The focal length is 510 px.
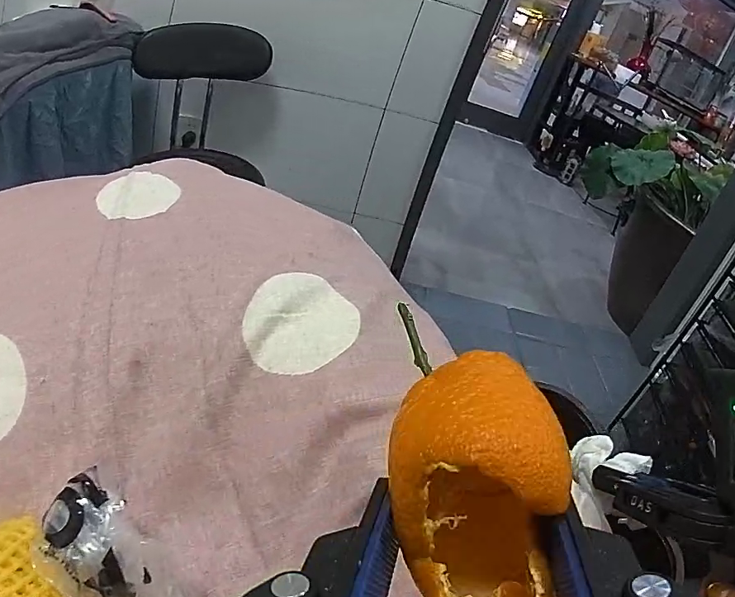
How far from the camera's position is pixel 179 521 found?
0.699 ft

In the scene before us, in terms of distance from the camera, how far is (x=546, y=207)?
3.14 meters

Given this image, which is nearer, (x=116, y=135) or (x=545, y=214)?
(x=116, y=135)

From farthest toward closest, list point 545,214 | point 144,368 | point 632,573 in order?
point 545,214 > point 144,368 > point 632,573

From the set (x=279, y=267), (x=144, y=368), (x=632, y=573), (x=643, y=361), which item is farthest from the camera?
(x=643, y=361)

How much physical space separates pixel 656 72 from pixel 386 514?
15.779 ft

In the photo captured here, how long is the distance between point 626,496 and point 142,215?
1.180 feet

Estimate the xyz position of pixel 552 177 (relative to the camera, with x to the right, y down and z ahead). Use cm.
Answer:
(141.1, -99.2, 375.1)

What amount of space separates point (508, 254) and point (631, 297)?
0.64 metres

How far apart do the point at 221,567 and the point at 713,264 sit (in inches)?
64.31

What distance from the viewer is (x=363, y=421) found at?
0.783ft

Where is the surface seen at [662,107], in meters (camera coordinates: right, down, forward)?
(2.404, -1.740, 3.606)

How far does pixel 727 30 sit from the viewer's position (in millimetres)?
3365

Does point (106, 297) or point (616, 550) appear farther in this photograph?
point (106, 297)

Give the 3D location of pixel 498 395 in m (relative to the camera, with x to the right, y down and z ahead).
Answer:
(0.029, 0.021, 0.108)

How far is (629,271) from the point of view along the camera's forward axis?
199.0 cm

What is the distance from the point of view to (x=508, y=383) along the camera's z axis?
11.2 cm

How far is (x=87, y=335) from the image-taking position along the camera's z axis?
0.25 metres

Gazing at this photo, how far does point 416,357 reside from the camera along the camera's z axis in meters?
0.28

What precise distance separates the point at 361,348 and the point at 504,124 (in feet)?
14.54

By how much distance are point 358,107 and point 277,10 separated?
32.6 cm

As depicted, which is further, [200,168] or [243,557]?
[200,168]

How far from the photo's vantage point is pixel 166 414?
0.24 m
